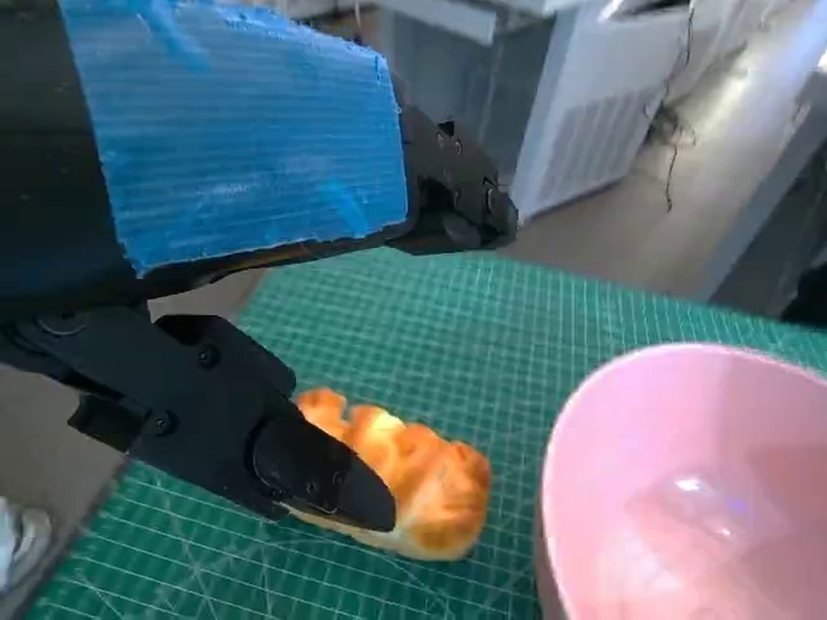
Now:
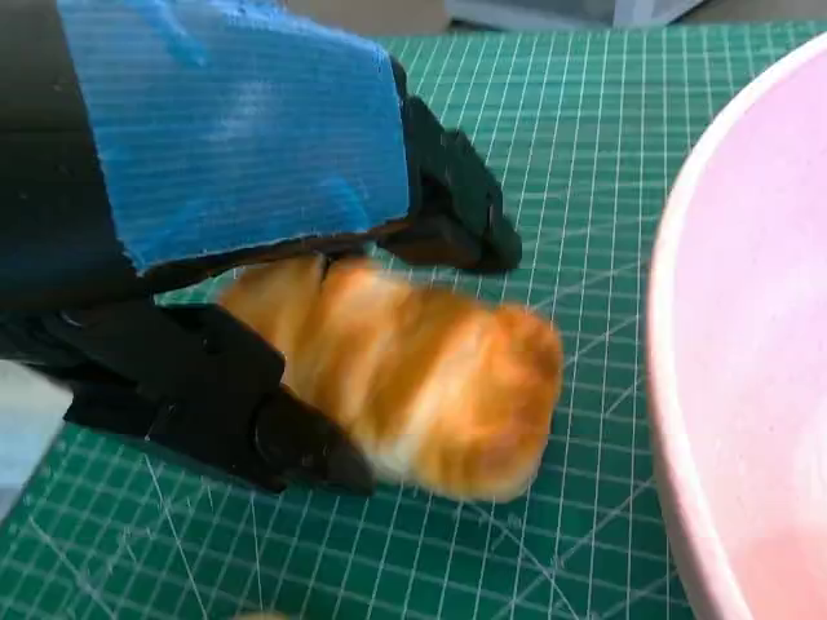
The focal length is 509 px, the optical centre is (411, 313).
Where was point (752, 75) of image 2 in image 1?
[598, 318]
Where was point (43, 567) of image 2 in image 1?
[90, 612]
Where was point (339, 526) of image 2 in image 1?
[330, 589]
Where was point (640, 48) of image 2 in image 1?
[536, 282]
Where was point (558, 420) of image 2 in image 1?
hidden
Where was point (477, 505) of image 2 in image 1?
[421, 581]
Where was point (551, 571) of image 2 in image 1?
out of view
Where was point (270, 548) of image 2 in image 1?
[279, 603]
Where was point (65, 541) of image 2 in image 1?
[109, 592]
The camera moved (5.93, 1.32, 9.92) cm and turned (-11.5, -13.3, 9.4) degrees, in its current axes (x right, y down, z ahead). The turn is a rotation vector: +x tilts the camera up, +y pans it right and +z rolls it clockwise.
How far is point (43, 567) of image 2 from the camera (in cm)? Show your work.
Same point in image 1: (90, 612)
Lens distortion: small
With the camera's turn undone = (90, 612) rotated by (11.5, 13.3, -9.4) degrees = (291, 498)
Shift in x = 291 - 43 = 248 px
Pixels from centre = 291 - 411 = -120 px
Depth = (focal length * move right - pixels from centre * move ahead) / shift = (509 * 5.93 - (-120) * 9.92) / 248 = (3018.37 - (-1190.4)) / 248 = 4208.77 / 248 = 17.0 cm
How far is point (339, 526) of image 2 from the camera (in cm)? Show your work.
Same point in image 1: (330, 589)
Lens distortion: small
With the camera's turn undone = (330, 589) rotated by (11.5, 13.3, -9.4) degrees = (485, 468)
Shift in x = 485 - 339 = 146 px
Pixels from centre = 485 - 411 = 74 px
Depth = (focal length * move right - pixels from centre * move ahead) / shift = (509 * 5.93 - 74 * 9.92) / 146 = (3018.37 - 734.08) / 146 = 2284.29 / 146 = 15.6 cm
